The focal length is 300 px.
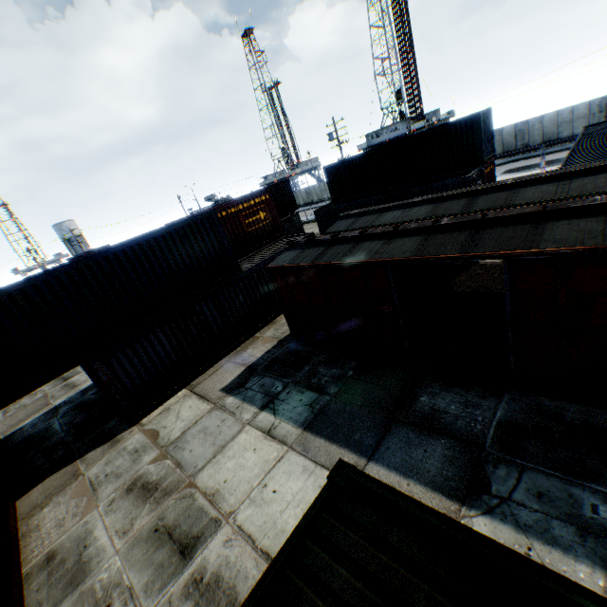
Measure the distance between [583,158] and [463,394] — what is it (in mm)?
12688

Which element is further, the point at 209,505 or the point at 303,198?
the point at 303,198

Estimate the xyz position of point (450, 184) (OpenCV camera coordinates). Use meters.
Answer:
(8.82, -7.11, 18.14)

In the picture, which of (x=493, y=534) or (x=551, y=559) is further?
(x=493, y=534)

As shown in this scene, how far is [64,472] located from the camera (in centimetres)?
1009

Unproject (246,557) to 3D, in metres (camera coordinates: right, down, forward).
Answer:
(-1.12, 4.97, 5.95)

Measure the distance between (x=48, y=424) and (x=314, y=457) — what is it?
517 inches

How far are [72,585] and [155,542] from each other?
182cm

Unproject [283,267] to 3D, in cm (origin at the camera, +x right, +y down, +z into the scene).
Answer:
(-73, -127, 1080)

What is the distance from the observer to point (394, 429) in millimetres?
7465

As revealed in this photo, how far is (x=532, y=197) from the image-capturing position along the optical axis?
332 inches

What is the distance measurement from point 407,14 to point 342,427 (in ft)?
193

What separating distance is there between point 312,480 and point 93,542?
5.58m

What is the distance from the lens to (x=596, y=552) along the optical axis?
14.6ft

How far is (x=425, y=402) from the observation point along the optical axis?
7875mm

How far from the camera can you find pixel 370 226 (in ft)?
38.8

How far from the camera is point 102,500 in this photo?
846 centimetres

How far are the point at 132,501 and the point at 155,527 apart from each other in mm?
1416

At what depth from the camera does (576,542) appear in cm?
462

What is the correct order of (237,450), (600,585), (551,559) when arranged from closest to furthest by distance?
(600,585)
(551,559)
(237,450)

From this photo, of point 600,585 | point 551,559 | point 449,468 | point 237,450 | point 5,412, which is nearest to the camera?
point 600,585

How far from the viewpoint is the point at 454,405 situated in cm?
751
